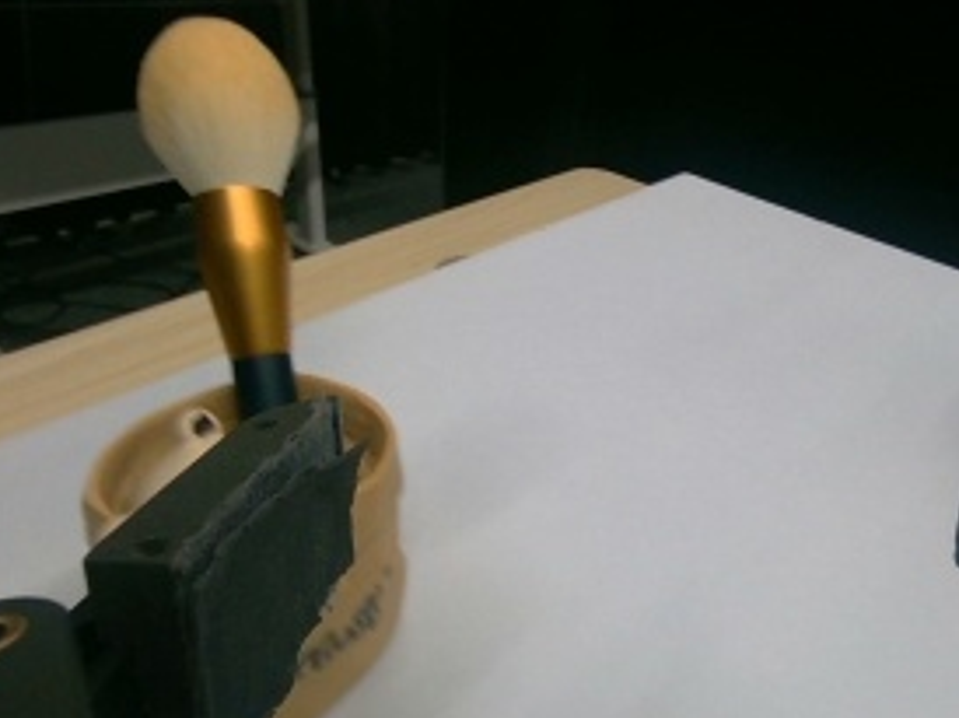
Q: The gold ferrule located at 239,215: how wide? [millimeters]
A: 22 millimeters
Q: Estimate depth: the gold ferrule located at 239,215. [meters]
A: 0.208 meters
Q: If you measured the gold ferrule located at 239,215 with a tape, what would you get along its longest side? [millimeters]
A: 47 millimeters
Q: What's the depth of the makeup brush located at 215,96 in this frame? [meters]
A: 0.202 meters
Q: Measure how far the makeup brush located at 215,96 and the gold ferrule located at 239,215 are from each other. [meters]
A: 0.031 meters
